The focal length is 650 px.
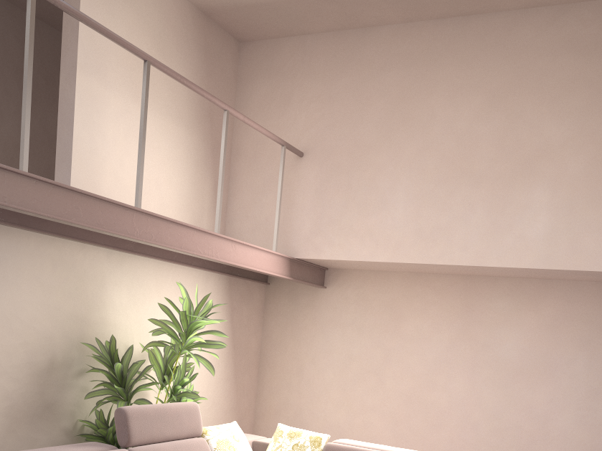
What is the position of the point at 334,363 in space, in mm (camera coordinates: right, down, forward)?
(333, 1390, 6657)

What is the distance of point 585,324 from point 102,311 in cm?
406

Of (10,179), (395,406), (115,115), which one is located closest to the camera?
(10,179)

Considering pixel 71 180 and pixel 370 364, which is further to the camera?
pixel 370 364

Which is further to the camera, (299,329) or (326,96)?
(299,329)

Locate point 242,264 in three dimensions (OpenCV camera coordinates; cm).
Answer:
(-49, 32, 558)

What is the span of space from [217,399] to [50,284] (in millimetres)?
2270

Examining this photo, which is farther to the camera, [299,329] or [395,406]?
[299,329]

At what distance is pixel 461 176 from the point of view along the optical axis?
5696 mm

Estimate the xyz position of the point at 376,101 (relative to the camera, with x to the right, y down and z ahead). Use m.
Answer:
(0.67, -1.05, 6.22)

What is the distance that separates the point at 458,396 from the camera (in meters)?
5.96

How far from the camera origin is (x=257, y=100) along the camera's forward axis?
22.4 ft

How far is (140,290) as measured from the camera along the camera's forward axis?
5546 millimetres

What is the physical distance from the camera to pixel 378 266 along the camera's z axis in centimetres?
624

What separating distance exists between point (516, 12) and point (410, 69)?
3.06 ft

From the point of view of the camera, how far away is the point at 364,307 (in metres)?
6.62

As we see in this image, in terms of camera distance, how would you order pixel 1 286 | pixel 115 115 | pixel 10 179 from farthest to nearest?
pixel 115 115, pixel 1 286, pixel 10 179

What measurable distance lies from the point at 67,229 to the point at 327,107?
2.67 meters

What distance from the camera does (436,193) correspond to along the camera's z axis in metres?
5.77

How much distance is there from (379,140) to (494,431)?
2.84m

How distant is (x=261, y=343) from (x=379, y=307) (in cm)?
143

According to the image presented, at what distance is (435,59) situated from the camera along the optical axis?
602 centimetres

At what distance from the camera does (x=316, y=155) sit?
6414 mm
